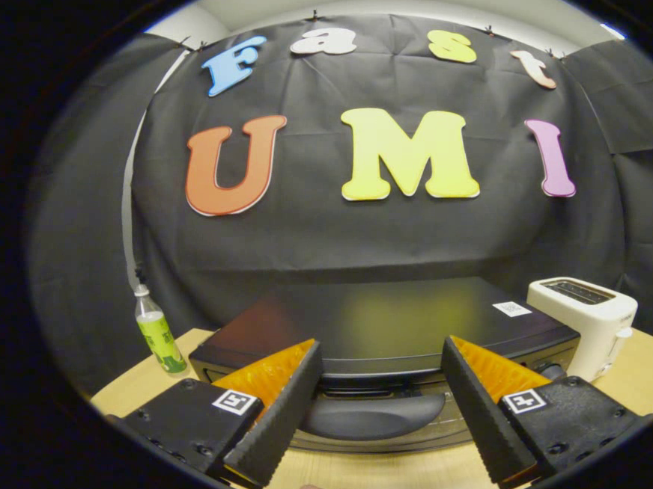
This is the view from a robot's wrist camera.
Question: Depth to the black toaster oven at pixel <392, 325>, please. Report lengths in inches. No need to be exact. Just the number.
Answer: 8

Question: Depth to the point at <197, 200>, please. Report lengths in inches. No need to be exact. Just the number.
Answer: 23

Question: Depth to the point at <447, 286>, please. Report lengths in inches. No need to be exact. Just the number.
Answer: 11

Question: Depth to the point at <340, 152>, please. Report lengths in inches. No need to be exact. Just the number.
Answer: 22

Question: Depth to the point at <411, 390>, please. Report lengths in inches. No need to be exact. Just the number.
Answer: 5

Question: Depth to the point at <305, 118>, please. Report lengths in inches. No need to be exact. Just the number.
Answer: 22

